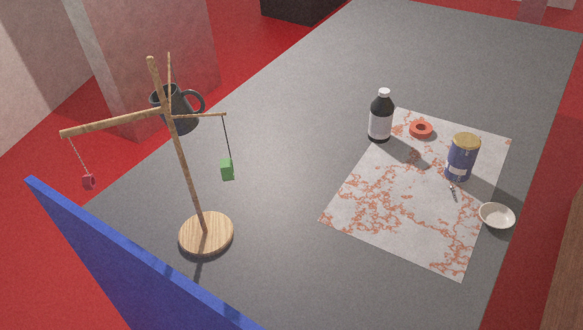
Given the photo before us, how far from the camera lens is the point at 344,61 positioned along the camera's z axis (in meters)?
1.539

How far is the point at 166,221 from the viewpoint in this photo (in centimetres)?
102.7

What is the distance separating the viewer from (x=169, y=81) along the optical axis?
78.5cm

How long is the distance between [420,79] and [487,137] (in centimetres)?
34.1

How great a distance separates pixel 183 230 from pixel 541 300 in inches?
59.26

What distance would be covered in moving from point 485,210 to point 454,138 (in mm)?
187

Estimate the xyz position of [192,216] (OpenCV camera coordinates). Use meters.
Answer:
(-0.244, 0.128, 1.014)

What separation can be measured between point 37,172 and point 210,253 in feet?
6.439

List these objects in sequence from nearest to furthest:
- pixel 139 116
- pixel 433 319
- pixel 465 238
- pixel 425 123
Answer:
1. pixel 139 116
2. pixel 433 319
3. pixel 465 238
4. pixel 425 123

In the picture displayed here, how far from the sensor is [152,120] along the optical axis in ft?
8.382

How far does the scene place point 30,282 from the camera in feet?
6.133

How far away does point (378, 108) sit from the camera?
3.670ft

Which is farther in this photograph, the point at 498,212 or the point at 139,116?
the point at 498,212

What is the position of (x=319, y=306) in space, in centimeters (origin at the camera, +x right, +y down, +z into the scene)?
(5.7, 29.0, 84.1)

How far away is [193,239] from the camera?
0.964 metres

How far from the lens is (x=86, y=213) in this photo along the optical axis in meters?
0.848

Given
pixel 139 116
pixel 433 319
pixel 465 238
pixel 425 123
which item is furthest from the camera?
pixel 425 123

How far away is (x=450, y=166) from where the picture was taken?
1.045m

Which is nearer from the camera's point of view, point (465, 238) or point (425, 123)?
point (465, 238)

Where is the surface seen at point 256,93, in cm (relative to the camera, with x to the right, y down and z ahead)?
(-12.2, -24.7, 141.8)

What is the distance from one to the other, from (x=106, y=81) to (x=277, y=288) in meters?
1.870

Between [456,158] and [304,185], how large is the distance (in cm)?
38.8

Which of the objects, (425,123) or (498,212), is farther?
(425,123)
